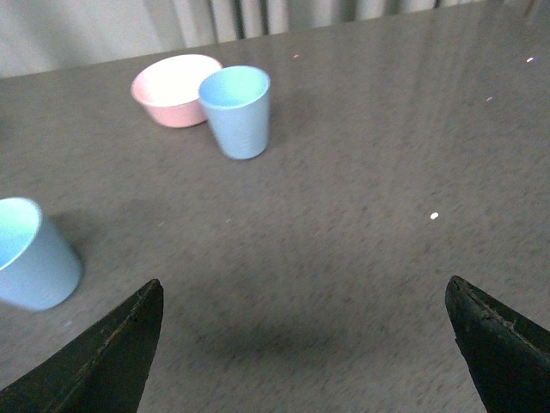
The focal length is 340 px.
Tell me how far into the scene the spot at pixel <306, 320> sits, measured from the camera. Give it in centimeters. roughly 27.7 centimeters
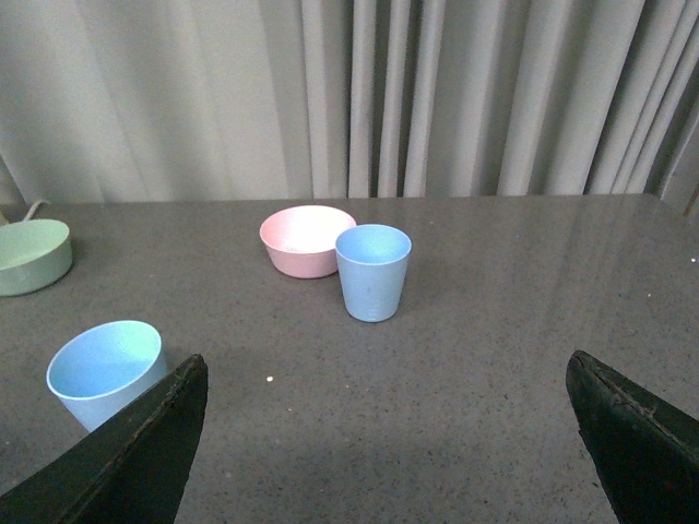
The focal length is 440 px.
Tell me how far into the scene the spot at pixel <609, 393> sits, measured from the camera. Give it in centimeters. roughly 8.3 centimeters
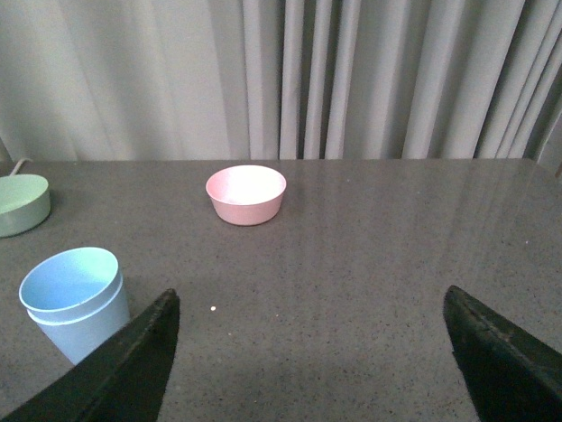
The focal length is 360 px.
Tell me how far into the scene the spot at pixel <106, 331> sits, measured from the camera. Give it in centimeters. roughly 30.6 centimeters
